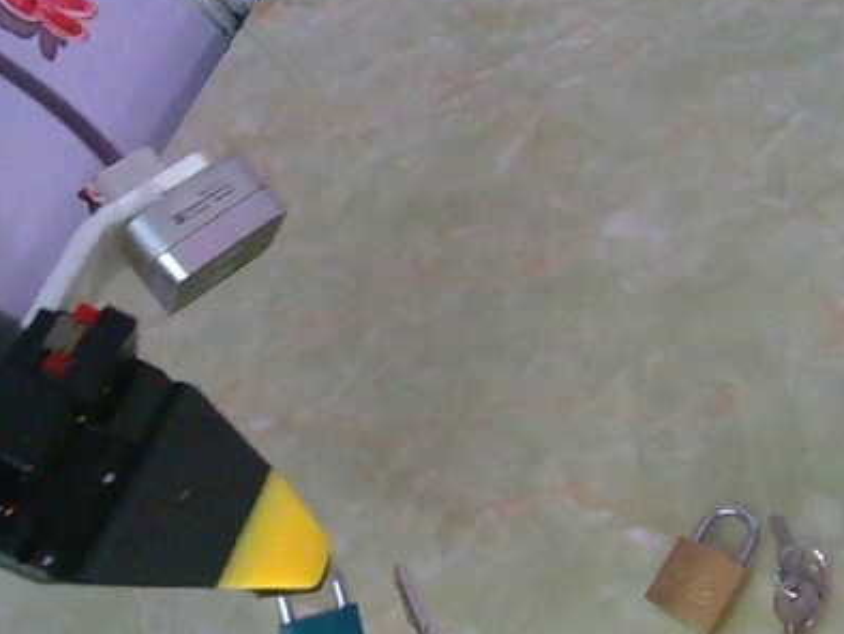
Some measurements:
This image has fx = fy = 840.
**Question:** Is the brass padlock small enough across to fit between gripper fingers set to 1cm? Reply YES or NO.
**Answer:** NO

**Question:** Which lateral direction should the brass padlock be displaced in so that it is horizontally centred in the frame, the camera remaining stationary?
**Answer:** Left

**Question:** Relative to the brass padlock at pixel (x=701, y=581), where is the key at pixel (x=795, y=609) along the camera's left/right, up/down and forward/back axes? I need it in centimeters.
**Answer:** 2.5cm right, 0.6cm down, 1.2cm back

